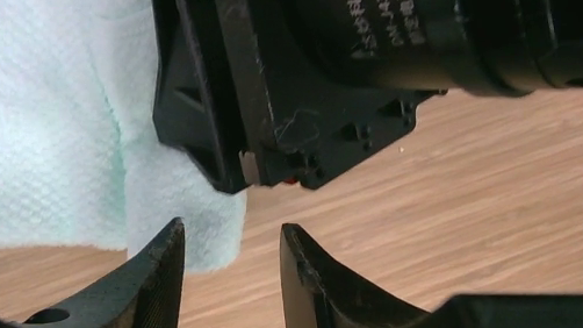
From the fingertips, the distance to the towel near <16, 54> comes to 124 mm.
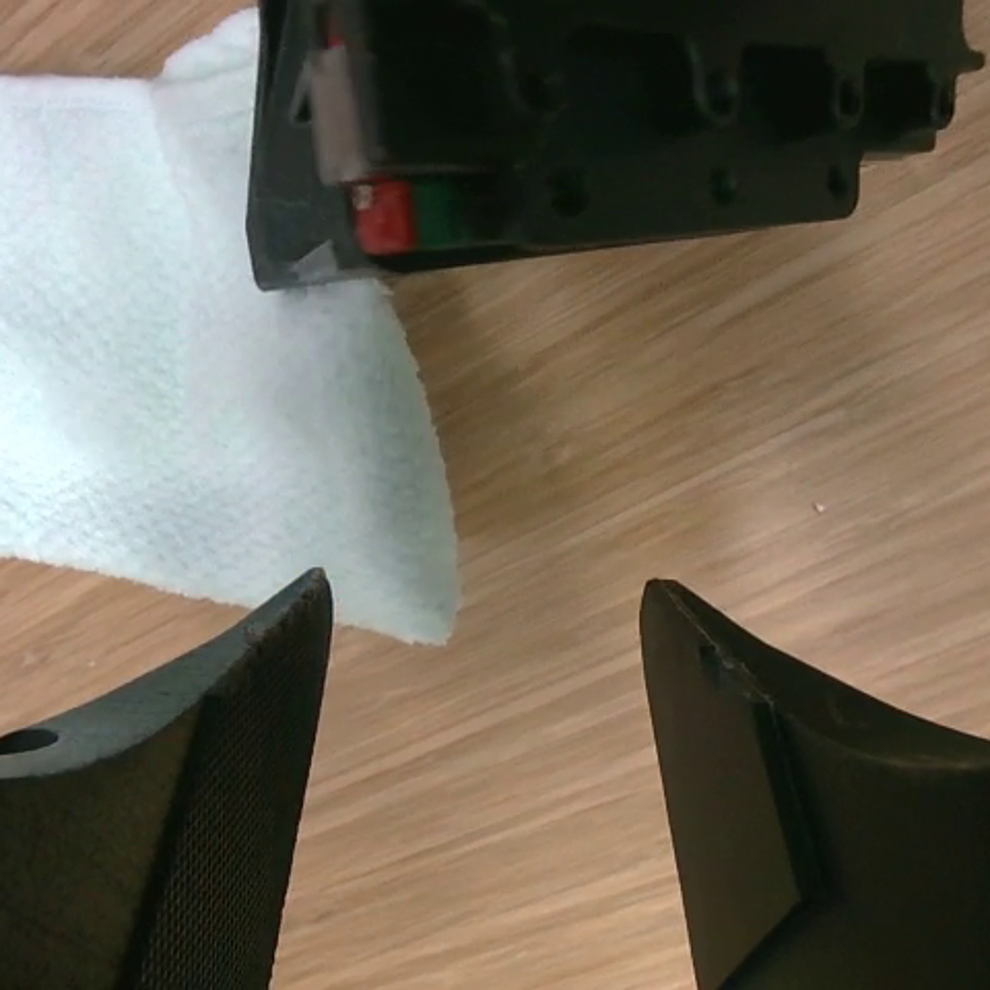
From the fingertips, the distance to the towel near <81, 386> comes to 121 mm.
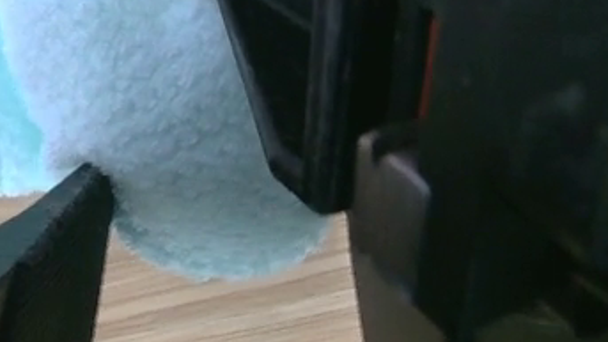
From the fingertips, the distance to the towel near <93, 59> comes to 40 mm.
